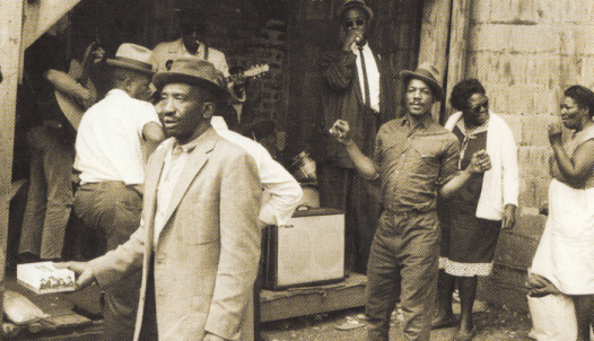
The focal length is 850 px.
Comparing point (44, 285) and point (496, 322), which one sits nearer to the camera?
point (44, 285)

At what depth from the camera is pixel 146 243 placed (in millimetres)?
3856

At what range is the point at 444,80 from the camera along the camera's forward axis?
808 centimetres

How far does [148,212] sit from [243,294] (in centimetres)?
60

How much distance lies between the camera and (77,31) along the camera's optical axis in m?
8.56

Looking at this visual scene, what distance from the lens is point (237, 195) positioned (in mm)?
3738

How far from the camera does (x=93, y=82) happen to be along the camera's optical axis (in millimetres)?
7601

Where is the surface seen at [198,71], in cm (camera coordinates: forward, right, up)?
(385, -45, 45)

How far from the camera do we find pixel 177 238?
3775mm

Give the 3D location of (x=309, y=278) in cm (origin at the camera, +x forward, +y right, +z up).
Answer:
(715, 11, -90)

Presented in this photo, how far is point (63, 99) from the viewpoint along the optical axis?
719 centimetres

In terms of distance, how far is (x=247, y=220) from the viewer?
3748mm

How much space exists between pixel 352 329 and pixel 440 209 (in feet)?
4.13

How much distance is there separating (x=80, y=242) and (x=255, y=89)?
3037 mm

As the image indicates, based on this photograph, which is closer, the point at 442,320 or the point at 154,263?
the point at 154,263

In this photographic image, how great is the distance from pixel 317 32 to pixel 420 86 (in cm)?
418

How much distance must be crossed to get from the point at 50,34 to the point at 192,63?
4.88m

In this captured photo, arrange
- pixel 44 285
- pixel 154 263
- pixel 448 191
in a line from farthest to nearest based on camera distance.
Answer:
pixel 448 191
pixel 44 285
pixel 154 263

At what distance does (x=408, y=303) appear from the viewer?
18.4 feet

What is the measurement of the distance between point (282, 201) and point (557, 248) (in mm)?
2560

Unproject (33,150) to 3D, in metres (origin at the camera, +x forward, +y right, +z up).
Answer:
(7.51, -2.32, 0.17)

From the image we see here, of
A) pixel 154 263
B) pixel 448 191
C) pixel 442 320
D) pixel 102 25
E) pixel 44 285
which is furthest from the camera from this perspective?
pixel 102 25
